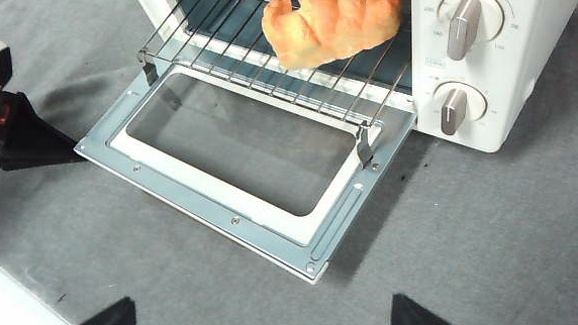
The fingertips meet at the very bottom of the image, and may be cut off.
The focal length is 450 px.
The left/right gap between the gripper fingers and the oven at <271, 152> measures 0.8 cm right.
In this image, the bread at <348, 16> sits on the gripper's right.
From the wrist cam's viewpoint, getting the tool on the bread at <348, 16> means going up.
The approach depth from the fingertips to the oven at <271, 152> is about 33.1 cm.
